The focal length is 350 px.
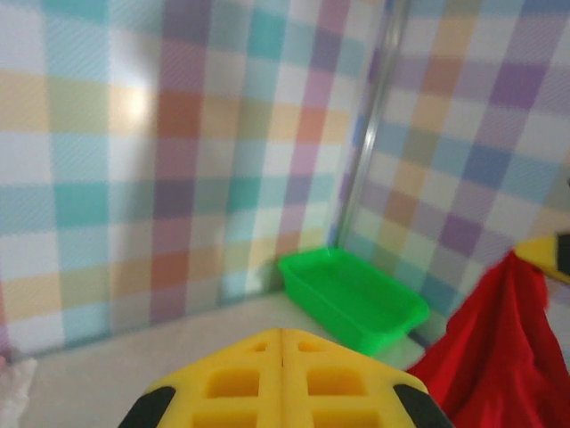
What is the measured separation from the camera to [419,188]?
92.9 centimetres

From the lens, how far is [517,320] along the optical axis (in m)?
0.339

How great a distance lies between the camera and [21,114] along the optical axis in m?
0.529

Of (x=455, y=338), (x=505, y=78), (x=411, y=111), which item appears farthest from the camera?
(x=411, y=111)

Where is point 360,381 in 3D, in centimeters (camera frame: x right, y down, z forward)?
(1.6, 3.2, 6.7)

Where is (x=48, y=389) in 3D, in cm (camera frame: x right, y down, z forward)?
(-40.7, 30.6, 60.9)

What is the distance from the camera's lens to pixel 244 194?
0.849 meters

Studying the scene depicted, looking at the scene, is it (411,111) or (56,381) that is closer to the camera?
(56,381)

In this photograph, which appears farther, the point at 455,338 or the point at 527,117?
the point at 527,117

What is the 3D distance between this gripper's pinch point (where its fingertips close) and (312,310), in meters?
0.852

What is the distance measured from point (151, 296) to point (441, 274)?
71.7 cm

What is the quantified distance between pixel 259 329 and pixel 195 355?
17.1cm

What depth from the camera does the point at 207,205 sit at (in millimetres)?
797

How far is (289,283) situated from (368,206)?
0.338 m

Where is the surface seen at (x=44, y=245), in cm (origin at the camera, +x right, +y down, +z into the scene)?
(-42.2, 5.4, 62.0)

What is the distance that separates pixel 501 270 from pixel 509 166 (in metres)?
0.498

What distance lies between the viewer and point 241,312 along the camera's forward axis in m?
0.898

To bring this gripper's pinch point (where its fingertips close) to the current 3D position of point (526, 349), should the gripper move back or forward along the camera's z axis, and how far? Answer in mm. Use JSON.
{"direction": "forward", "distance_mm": 234}

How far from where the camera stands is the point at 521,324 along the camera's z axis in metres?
0.341

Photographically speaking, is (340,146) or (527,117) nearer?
(527,117)

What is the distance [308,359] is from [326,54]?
0.874 m

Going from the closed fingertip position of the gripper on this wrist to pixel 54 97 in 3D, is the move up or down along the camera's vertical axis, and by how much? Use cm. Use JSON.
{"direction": "up", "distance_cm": 22.0}

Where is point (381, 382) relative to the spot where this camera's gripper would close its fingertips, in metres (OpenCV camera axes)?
(0.018, -0.005, -0.030)

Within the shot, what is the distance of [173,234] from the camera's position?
0.772 meters

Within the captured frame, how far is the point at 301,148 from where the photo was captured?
2.961 feet

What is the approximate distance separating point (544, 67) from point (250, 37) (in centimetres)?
59.4

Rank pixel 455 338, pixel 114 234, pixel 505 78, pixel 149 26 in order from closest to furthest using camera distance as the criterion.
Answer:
pixel 455 338, pixel 149 26, pixel 114 234, pixel 505 78
